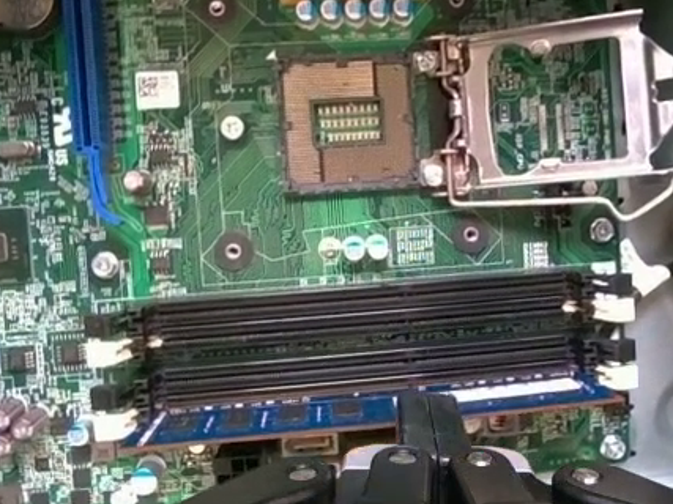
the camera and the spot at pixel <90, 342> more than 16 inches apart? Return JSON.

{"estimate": false}

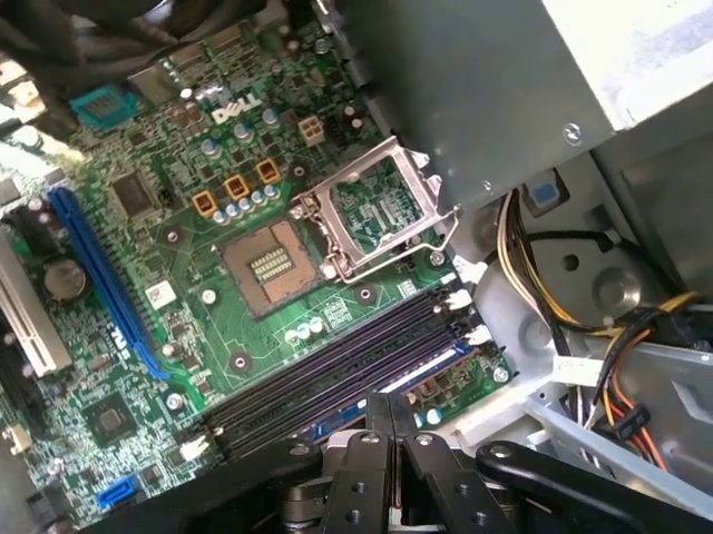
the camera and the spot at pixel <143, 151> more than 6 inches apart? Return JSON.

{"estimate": true}

